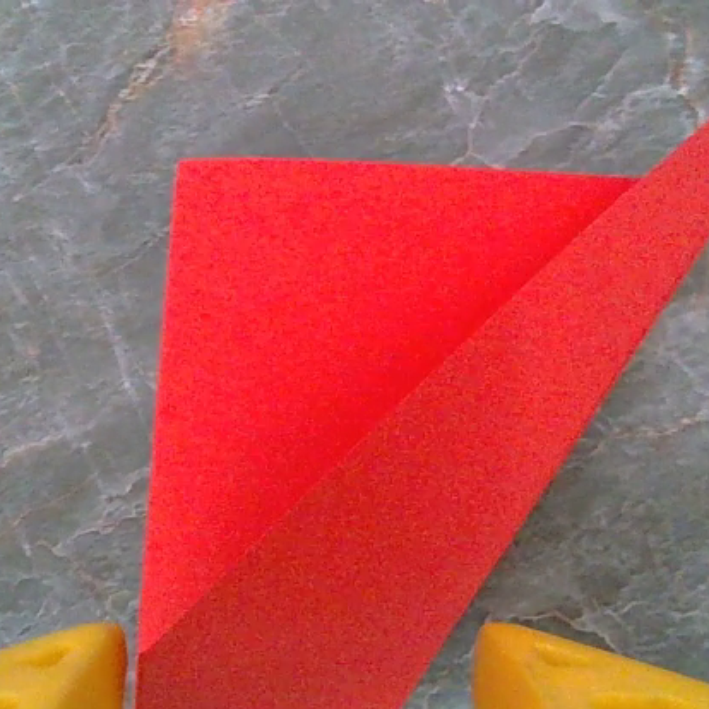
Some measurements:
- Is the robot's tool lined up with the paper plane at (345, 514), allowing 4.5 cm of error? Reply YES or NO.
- YES
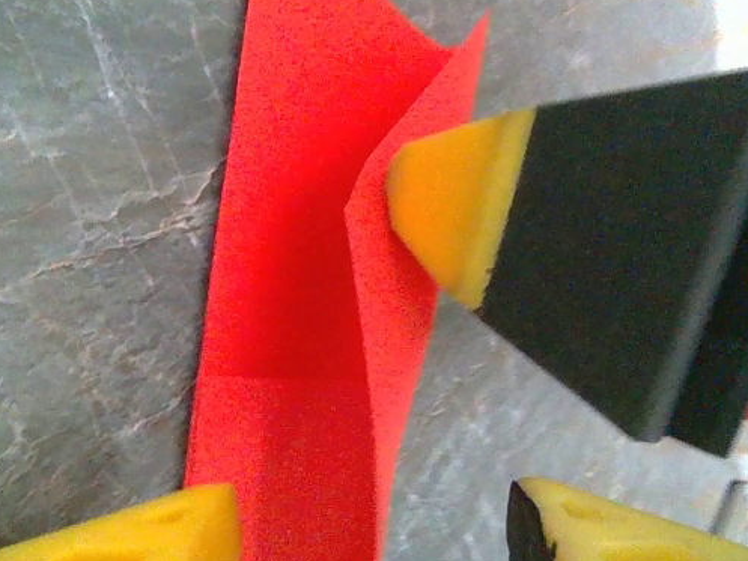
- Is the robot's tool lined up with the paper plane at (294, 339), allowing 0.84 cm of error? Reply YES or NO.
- NO
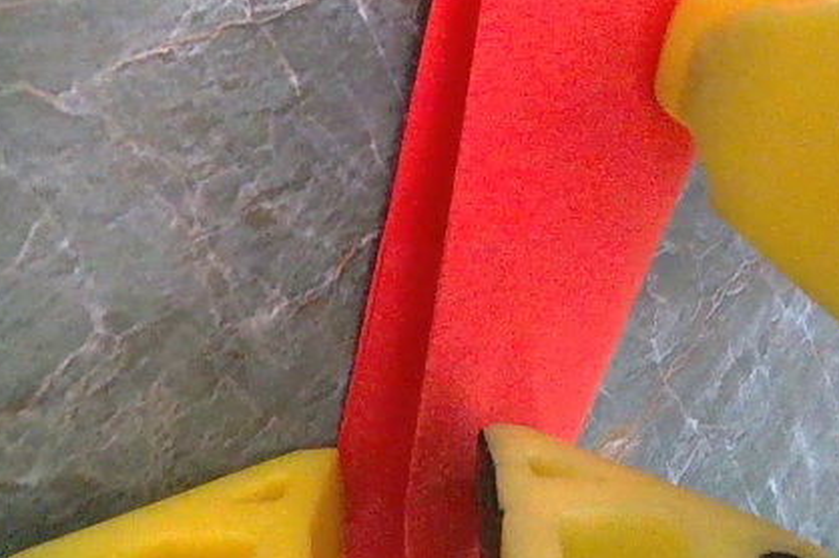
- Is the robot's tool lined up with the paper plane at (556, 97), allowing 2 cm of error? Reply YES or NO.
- NO
